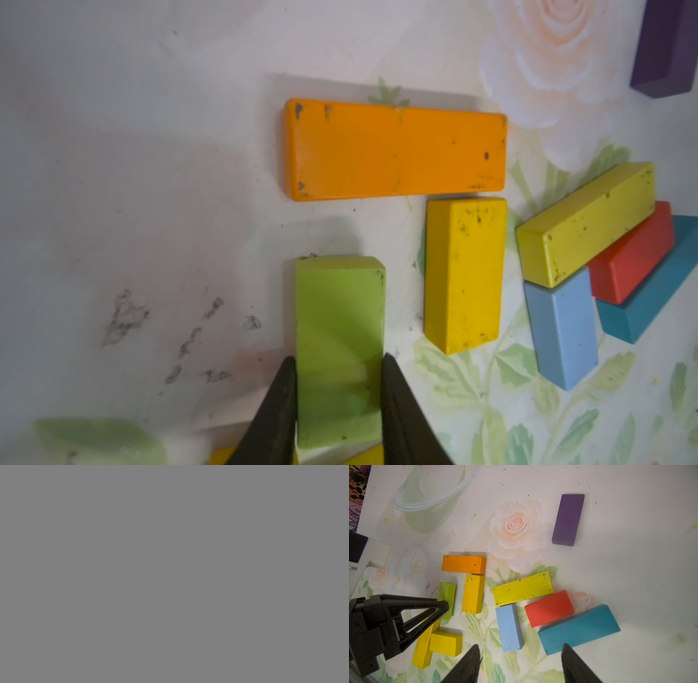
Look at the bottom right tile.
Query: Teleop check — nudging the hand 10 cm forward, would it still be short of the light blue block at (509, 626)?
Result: No.
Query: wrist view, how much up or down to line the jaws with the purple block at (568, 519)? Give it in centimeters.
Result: 8.0 up
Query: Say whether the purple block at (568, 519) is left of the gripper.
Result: No.
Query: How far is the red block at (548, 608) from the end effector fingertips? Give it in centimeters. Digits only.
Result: 7.6
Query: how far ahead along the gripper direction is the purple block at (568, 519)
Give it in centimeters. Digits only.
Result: 11.3
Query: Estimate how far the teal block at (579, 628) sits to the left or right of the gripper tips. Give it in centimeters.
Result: 7.0 right
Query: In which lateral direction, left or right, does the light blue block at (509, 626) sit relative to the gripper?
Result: left
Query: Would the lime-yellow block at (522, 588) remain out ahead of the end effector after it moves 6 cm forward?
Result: Yes.
